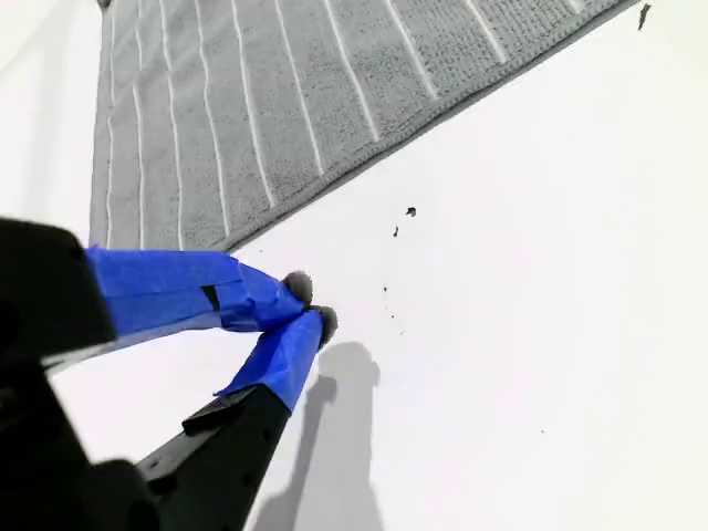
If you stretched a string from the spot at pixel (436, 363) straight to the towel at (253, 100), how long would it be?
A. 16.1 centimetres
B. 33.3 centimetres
A.

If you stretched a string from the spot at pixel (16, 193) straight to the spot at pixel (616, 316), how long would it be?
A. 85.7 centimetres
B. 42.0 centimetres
B.

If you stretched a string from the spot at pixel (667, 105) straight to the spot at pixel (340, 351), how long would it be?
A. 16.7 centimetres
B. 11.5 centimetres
B.

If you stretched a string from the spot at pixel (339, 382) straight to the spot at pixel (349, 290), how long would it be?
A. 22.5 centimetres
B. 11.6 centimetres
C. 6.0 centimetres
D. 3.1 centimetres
D.

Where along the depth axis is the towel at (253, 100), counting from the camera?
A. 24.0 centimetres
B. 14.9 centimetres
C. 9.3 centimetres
A.

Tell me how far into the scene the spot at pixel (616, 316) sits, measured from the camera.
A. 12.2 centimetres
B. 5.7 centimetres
A.

